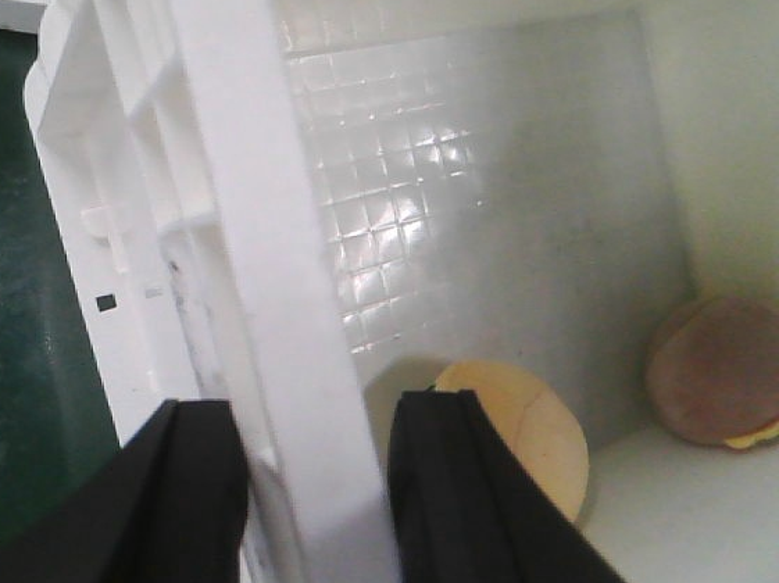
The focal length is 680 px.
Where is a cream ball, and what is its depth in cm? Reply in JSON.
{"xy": [536, 431], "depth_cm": 31.8}
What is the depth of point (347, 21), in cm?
34.4
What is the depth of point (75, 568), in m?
0.07
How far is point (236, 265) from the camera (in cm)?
9.1
